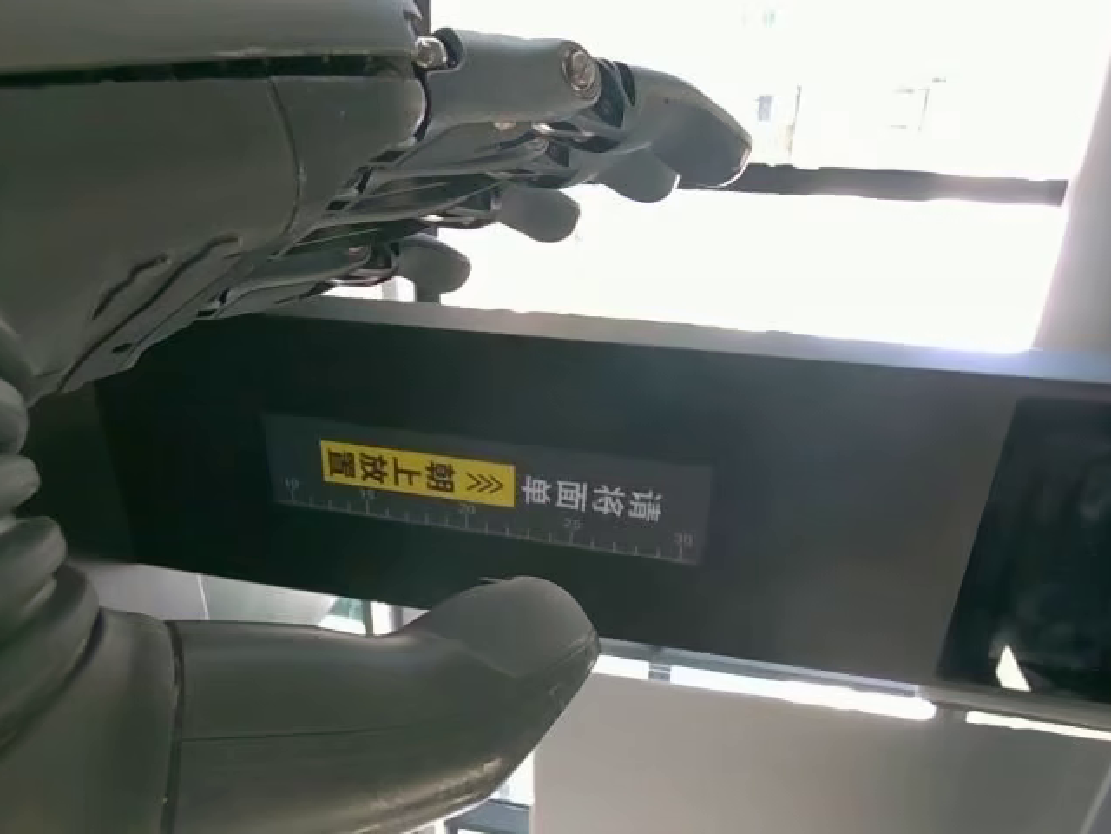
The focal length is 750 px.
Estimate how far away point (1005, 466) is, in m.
0.26
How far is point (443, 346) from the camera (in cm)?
29.0
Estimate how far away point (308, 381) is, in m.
0.31
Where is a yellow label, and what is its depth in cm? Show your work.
Location: (434, 476)
Edge pixels: (321, 461), (513, 486)
Span in the image = √((513 − 321)² + (486 − 461)²) = 194 px
Real span ≈ 8.5 cm
Distance = focal length × real span ÷ span in the image = 750 × 8.5 ÷ 194 = 32.9 cm
